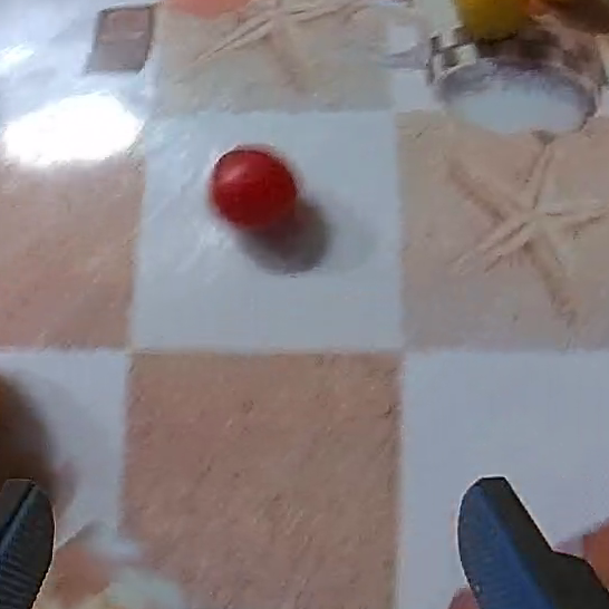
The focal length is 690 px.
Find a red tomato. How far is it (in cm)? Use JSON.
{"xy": [254, 189], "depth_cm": 15.5}
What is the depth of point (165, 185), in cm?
17.8
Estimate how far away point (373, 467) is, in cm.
15.2
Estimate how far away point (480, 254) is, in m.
0.160
